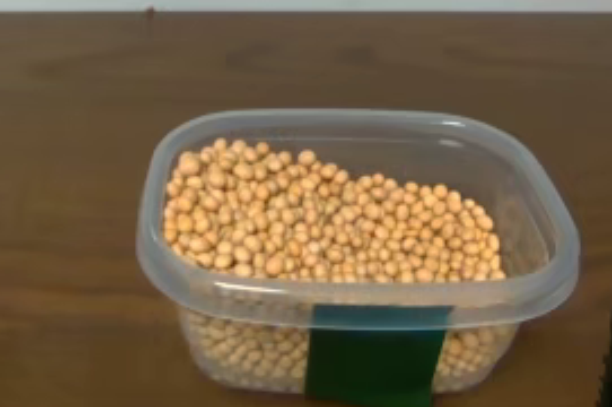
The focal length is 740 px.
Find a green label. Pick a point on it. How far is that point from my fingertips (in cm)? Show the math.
Where the fingertips would meet: pixel (217, 403), depth ≈ 9.5 cm
Green label: pixel (369, 365), depth ≈ 26.7 cm
Ahead = object depth - fingertip depth = 26.7 - 9.5 = 17.2 cm
Right of the fingertips ≈ 5.5 cm
Down from the fingertips ≈ 4.9 cm
Total distance = √(ahead² + right² + down²) = √(17.2² + 5.5² + 4.9²) = 18.7 cm
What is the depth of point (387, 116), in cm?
33.0
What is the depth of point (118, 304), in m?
0.334
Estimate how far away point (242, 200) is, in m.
0.294
